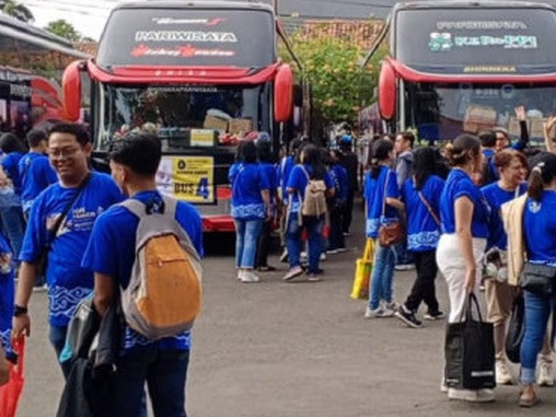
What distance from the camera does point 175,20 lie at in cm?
1464

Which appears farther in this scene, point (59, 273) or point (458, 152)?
point (458, 152)

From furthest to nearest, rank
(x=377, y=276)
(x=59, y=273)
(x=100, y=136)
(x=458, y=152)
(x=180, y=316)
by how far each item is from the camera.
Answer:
(x=100, y=136), (x=377, y=276), (x=458, y=152), (x=59, y=273), (x=180, y=316)

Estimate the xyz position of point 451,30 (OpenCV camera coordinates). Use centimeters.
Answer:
(246, -253, 1439)

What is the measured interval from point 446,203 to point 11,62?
40.4 feet

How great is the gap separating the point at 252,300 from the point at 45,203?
230 inches

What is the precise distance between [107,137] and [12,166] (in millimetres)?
1998

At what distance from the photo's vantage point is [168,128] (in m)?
13.9

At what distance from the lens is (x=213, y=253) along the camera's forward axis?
14.7 m

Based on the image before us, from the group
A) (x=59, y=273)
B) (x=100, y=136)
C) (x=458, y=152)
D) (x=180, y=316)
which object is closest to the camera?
(x=180, y=316)

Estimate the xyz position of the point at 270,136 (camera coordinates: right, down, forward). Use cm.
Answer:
(-10, -98, 1394)

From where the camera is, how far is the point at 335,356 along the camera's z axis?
8202 millimetres

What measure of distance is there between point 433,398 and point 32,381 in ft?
9.34

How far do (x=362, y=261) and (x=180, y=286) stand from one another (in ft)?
21.3

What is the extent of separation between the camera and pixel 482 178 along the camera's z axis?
1122 centimetres

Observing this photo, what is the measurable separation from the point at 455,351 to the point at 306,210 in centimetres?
541

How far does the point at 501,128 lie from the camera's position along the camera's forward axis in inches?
533

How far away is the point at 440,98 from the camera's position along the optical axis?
45.1ft

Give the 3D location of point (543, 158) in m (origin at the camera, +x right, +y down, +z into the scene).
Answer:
(1.70, -0.32, 6.48)

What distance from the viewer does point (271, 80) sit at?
14029mm

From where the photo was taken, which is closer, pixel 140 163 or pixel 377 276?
pixel 140 163

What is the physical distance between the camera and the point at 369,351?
835 centimetres

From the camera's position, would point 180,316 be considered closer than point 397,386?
Yes
